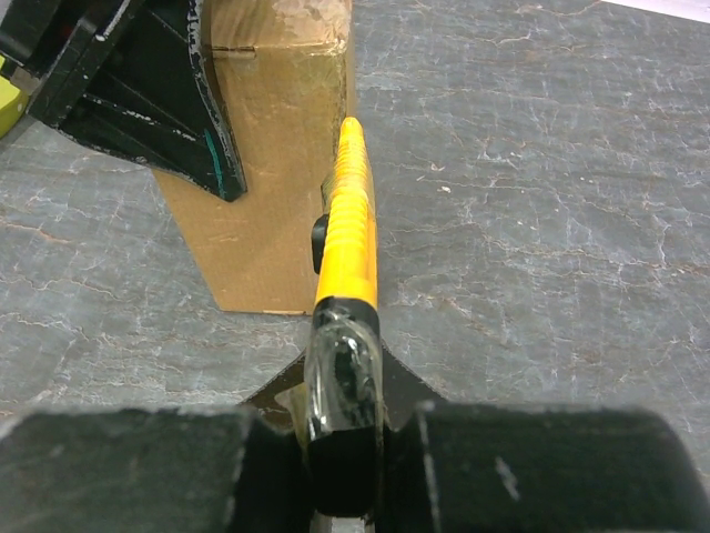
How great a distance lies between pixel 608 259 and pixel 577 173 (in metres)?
0.085

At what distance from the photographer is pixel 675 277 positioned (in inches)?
12.42

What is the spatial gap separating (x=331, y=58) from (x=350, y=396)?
0.131 m

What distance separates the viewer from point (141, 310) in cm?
30.3

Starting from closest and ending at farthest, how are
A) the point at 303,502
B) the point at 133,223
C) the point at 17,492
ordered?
the point at 17,492, the point at 303,502, the point at 133,223

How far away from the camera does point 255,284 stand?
0.270m

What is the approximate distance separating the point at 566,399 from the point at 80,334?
323 mm

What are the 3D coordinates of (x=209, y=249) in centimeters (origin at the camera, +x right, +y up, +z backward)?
(-8.1, 1.0, -24.5)

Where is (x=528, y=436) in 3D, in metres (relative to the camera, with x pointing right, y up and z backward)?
(0.013, -0.013, -0.033)

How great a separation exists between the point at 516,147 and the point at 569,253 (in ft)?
0.371

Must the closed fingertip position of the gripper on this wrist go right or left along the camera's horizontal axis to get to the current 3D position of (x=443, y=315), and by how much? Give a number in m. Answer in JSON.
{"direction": "right", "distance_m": 0.064}

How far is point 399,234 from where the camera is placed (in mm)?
335

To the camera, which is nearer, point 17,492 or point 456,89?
point 17,492

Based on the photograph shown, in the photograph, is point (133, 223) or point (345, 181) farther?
point (133, 223)

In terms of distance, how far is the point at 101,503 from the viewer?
3.0cm

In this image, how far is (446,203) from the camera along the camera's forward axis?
350 mm

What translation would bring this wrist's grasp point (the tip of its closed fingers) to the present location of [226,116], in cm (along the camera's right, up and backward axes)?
(-4.9, 8.2, -2.5)

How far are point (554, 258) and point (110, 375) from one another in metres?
0.321

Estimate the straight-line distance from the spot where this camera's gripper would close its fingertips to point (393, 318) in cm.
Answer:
15.4

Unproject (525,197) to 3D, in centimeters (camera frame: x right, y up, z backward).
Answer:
(14.1, 5.8, -35.3)

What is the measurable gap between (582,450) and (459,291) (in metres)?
0.284

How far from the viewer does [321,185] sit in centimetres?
20.0

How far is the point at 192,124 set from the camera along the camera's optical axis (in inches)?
6.81

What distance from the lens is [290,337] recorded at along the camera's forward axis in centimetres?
29.3

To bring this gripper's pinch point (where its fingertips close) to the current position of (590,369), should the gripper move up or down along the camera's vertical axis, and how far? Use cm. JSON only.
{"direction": "down", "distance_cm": 4.6}

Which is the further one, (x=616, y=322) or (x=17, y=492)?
(x=616, y=322)

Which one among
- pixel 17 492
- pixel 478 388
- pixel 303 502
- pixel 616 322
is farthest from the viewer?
pixel 616 322
